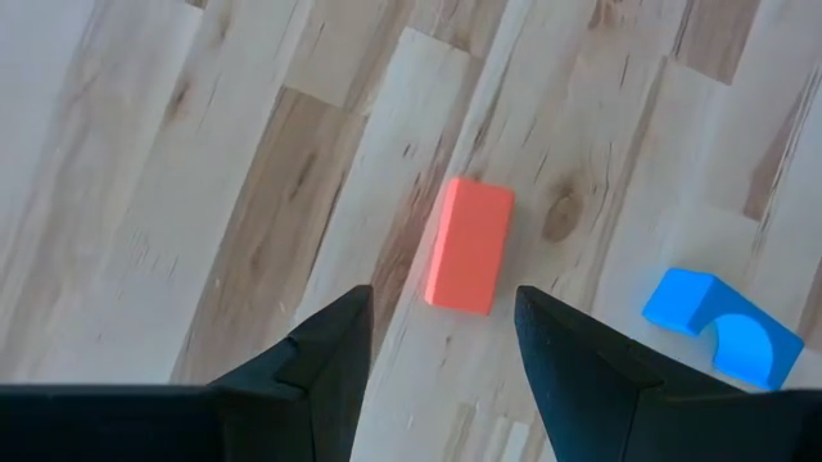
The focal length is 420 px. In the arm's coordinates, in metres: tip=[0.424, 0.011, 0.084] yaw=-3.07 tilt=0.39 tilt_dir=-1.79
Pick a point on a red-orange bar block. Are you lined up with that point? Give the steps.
Red-orange bar block: at (469, 244)
Spot straight below the gripper: (413, 279)
Gap right in the picture ≈ 0.024 m
Gap up in the picture ≈ 0.017 m
Picture right, in the arm's axes = (cos(yaw), sin(yaw)) = (cos(-3.07), sin(-3.07)) = (-0.997, -0.072)
Picture up, in the arm's axes = (-sin(yaw), cos(yaw)) = (0.072, -0.997)
Move = gap right × picture right + gap up × picture up = 0.024 × (-0.997, -0.072) + 0.017 × (0.072, -0.997) = (-0.023, -0.019) m
Goal = tip + move = (0.424, 0.011) + (-0.023, -0.019) = (0.401, -0.008) m
Distance to move = √((-0.023)² + (-0.019)²) = 0.030 m
Lined up (within 0.02 m)? 0.030 ≥ 0.02, so no
